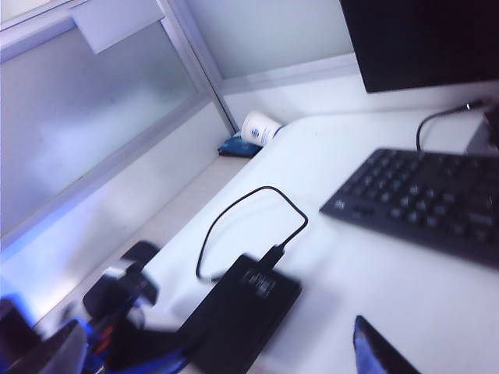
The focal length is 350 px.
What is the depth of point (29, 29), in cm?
60.9
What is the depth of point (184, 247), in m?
0.542
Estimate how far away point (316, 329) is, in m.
0.336
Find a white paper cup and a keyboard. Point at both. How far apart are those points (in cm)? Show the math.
White paper cup: at (259, 130), depth: about 76.8 cm
Keyboard: at (435, 200), depth: about 37.2 cm
Gap across the image: about 22.4 cm
Depth gap = 76.8 - 37.2 = 39.6 cm
Distance = sqrt(gap across the image^2 + depth gap^2) = sqrt(22.4^2 + 39.6^2) = 45.5 cm
